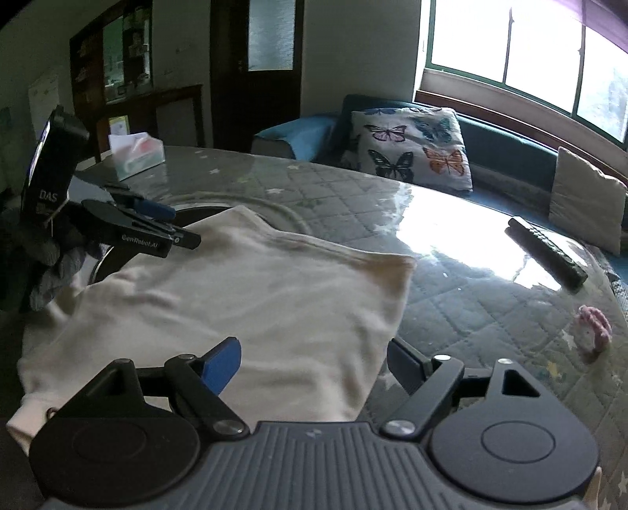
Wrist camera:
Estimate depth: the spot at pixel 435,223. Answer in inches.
15.0 in
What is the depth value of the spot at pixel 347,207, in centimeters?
40.0 cm
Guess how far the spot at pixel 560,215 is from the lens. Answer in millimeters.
1177 mm
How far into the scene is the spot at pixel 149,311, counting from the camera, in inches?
9.2 in
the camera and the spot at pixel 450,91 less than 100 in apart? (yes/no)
yes
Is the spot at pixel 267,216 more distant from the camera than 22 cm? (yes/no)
yes
